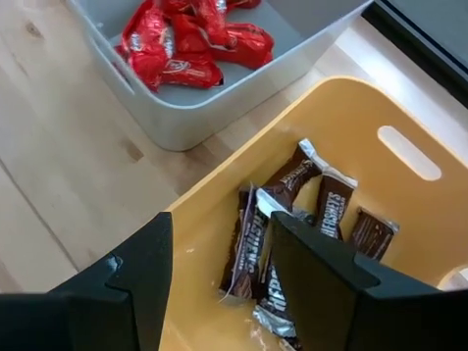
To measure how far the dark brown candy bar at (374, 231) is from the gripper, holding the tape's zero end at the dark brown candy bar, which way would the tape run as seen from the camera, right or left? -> left
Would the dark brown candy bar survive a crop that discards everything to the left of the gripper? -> yes
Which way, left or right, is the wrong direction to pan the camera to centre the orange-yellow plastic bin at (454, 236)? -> left
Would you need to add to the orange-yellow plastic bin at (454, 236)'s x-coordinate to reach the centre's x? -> no
